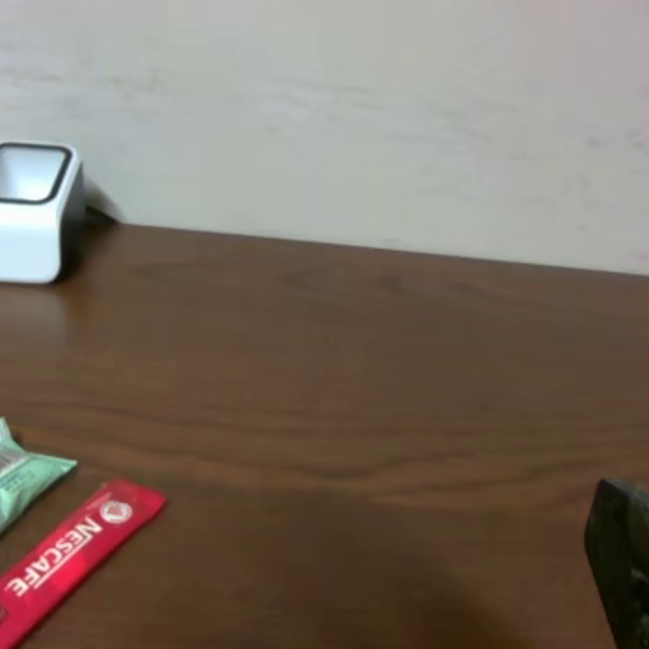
forward reach from the fingertips to the red packet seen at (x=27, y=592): 10.4 cm
lateral move to align with the red packet: left: 10.8 cm
Tool tip up/down in camera frame to the red packet: down
